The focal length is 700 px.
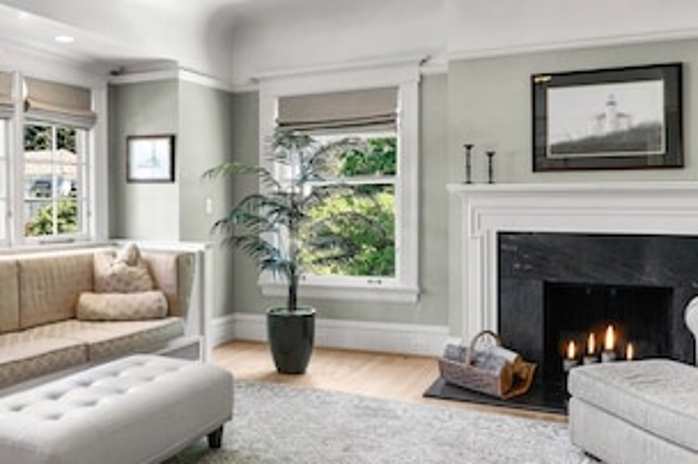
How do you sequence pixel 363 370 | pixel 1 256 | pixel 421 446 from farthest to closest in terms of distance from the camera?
pixel 363 370, pixel 1 256, pixel 421 446

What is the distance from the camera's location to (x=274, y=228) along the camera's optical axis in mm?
5382

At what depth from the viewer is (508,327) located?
506cm

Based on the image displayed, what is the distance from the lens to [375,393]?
14.7ft

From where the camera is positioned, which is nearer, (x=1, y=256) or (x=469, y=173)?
(x=1, y=256)

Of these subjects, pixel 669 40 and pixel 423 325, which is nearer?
pixel 669 40

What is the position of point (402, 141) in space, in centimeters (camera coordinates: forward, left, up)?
(551, -38, 71)

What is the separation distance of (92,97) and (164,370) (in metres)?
2.95

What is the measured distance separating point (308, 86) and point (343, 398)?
104 inches

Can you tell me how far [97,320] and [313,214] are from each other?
6.56 feet

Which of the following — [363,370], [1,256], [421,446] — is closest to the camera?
[421,446]

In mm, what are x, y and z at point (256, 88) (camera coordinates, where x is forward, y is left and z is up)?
(5904, 818, 1235)

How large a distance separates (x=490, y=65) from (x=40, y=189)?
3.34m

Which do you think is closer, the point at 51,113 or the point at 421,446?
the point at 421,446

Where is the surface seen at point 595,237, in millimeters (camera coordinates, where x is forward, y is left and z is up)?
(4877, -1560, -25)

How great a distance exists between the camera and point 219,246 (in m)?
5.85

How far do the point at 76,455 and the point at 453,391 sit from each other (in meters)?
2.69

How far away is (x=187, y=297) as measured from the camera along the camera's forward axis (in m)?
4.70

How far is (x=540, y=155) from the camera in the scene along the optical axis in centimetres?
499

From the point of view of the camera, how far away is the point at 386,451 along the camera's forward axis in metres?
3.46

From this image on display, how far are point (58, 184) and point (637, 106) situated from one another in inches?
158

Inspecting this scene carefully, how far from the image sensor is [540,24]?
492 cm

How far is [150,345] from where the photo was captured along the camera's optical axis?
14.0 feet
